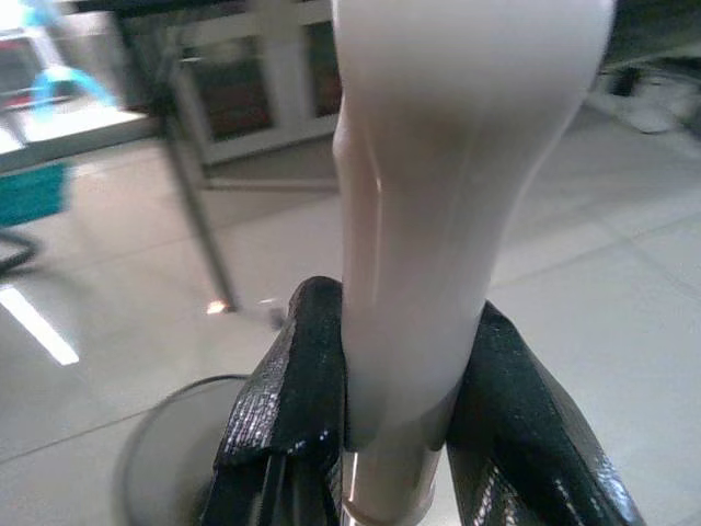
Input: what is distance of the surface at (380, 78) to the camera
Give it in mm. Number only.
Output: 62
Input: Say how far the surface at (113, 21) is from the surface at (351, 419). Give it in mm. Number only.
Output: 784
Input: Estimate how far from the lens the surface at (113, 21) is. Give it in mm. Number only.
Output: 657
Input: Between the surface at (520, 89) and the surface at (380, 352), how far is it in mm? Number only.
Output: 41
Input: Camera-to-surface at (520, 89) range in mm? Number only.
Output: 62
